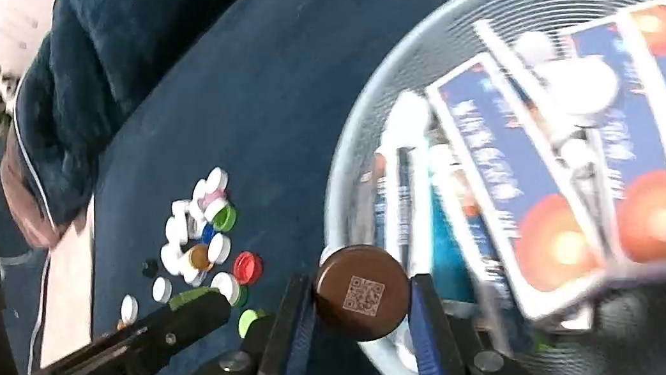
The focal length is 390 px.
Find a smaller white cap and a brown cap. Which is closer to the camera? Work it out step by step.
Smaller white cap: pixel (161, 289), depth ≈ 41.9 cm
Brown cap: pixel (363, 289), depth ≈ 11.3 cm
Comparison: 11.3 < 41.9
Closer: brown cap
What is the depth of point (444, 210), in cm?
16.2
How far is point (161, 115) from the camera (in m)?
0.597
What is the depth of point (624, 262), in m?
0.112
